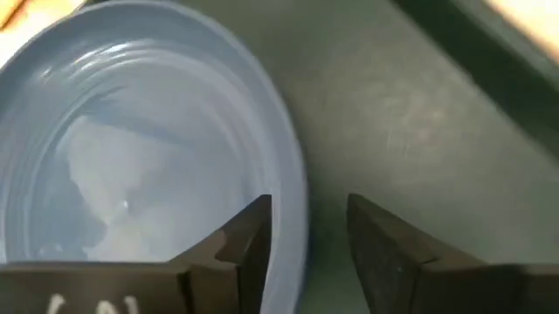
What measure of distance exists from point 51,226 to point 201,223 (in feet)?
0.390

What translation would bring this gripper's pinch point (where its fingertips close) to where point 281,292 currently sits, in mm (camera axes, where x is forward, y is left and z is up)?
(24, 11, -45)

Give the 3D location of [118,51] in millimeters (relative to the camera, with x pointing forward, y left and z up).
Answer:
(183, 108, 71)

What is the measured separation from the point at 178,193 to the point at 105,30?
0.371 feet

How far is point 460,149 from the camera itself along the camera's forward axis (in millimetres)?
141

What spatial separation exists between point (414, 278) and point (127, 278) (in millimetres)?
56

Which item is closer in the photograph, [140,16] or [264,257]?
[264,257]

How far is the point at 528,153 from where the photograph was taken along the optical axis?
0.133 metres

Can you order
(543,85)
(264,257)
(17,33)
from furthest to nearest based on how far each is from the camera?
(17,33) → (543,85) → (264,257)

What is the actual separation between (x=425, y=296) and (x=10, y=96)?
0.263m

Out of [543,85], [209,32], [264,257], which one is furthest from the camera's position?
[209,32]

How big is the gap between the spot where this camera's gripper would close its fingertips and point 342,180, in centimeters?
5.2

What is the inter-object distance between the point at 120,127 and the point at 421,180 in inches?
7.51

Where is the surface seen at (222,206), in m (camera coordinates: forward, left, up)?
(0.166, 0.035, -0.028)

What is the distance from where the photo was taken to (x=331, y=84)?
163 millimetres

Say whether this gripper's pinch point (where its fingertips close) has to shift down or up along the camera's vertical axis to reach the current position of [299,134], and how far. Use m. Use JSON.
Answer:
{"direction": "up", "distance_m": 0.033}

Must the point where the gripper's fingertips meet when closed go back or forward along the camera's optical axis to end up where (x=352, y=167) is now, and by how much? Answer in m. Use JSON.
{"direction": "forward", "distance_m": 0.046}

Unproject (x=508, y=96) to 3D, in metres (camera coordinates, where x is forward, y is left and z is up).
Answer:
(0.133, -0.108, 0.030)

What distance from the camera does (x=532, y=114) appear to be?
0.129 metres

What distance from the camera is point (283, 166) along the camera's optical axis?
0.467ft

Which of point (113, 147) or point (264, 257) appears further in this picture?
point (113, 147)

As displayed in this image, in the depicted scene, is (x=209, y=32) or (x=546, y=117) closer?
(x=546, y=117)

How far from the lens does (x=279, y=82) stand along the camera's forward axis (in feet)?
0.562

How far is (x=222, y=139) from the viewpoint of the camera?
16.9 cm

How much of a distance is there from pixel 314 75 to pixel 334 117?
29mm

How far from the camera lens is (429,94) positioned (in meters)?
0.148

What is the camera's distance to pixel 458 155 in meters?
0.141
